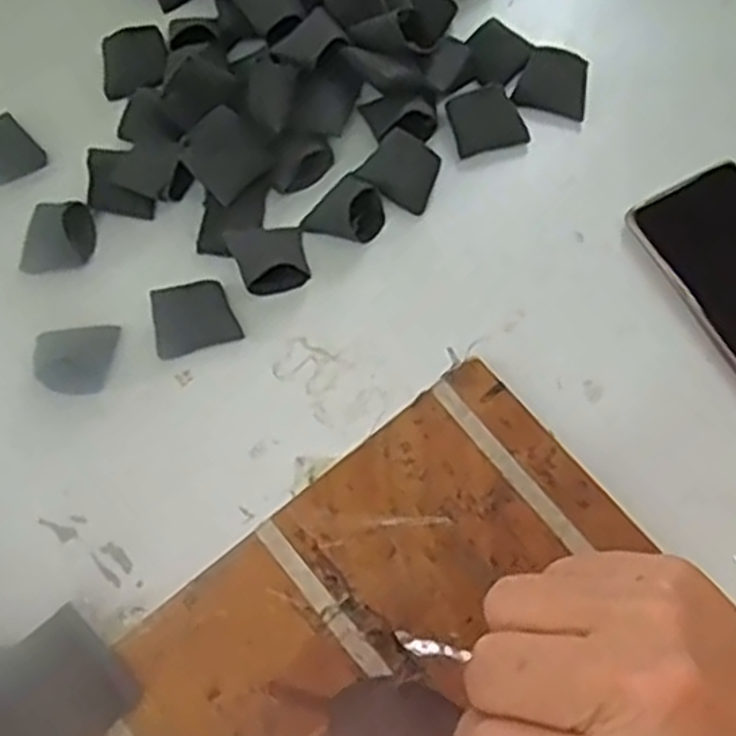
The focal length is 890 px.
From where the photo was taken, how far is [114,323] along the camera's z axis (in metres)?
0.47

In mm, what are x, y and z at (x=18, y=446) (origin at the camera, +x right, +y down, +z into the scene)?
(-174, 39, 452)

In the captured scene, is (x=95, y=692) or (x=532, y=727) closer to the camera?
(x=532, y=727)

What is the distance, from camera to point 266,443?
449 mm

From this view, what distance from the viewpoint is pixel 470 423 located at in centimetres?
43.9

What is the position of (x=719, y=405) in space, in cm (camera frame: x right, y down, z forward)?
(18.1, 1.9, 45.3)

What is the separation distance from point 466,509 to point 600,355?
0.367ft

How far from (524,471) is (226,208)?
20.9 cm

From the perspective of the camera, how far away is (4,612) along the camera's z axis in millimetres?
417

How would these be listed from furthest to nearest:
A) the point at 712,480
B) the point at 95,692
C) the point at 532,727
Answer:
the point at 712,480 > the point at 95,692 > the point at 532,727

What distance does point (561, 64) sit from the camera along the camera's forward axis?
512mm

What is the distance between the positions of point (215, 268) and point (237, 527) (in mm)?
139

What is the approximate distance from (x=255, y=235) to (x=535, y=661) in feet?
1.03

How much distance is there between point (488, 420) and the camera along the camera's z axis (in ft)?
1.44

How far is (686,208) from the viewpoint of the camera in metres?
0.48

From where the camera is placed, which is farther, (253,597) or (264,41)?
(264,41)

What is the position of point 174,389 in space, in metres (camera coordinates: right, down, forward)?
(-0.100, 0.011, 0.464)

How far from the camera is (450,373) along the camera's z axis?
0.45m

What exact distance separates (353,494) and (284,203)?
17.1cm

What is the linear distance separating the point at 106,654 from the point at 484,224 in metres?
0.29

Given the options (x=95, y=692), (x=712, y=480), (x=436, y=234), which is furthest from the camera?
(x=436, y=234)

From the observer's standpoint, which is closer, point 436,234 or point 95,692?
point 95,692

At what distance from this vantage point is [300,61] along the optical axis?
0.48 m
